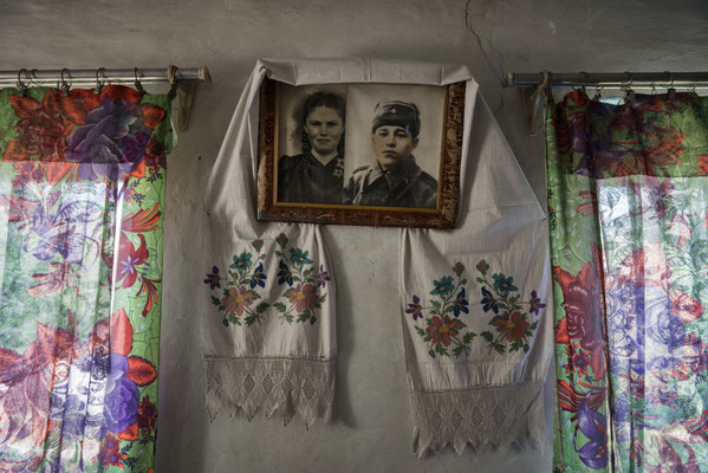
[request] Need depth of the framed portrait from the camera. (Unit: cm)
[reply] approx. 142 centimetres
[request] If you measured straight from the framed portrait at <359, 153> to the surface at <200, 156> with a ruler, what would you get, in cm?
[reply] approx. 45 centimetres
[request] How far is the embroidered ritual towel at <262, 295> away from the lace fringe trim at <479, 418>, in cm?
[reply] approx. 65 centimetres
